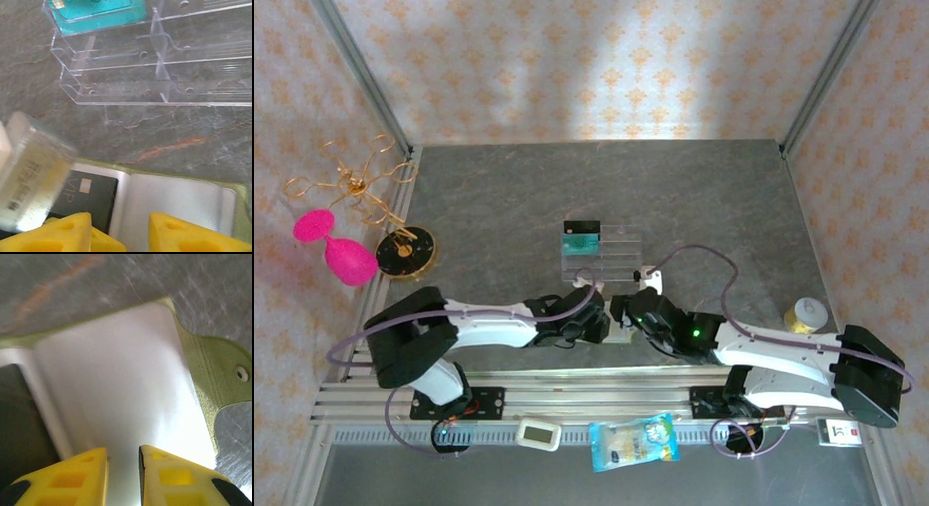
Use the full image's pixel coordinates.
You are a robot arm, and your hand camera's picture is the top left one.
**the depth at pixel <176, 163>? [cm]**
19.8 cm.

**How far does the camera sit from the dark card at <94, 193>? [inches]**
8.0 in.

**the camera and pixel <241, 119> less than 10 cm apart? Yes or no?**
No.

